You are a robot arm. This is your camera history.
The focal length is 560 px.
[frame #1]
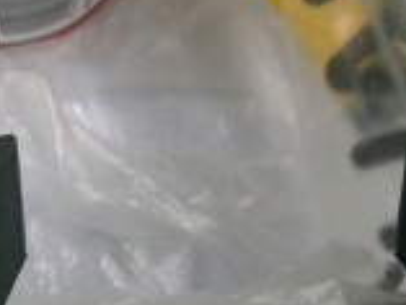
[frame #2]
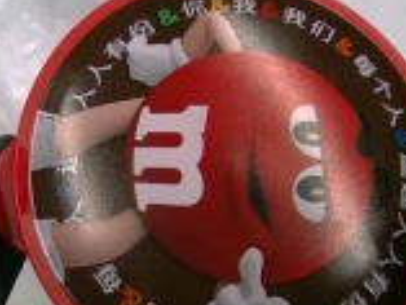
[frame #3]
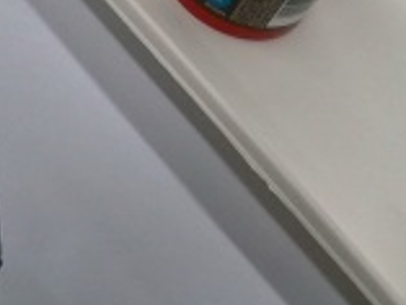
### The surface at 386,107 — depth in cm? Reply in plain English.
The surface at 386,107 sits about 23.5cm away.

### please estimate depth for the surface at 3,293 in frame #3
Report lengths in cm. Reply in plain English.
It's 15.1cm away.

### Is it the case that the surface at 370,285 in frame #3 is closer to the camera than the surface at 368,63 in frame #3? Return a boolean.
true

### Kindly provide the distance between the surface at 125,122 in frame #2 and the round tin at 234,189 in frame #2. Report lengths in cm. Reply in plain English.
Close to 1.9cm.

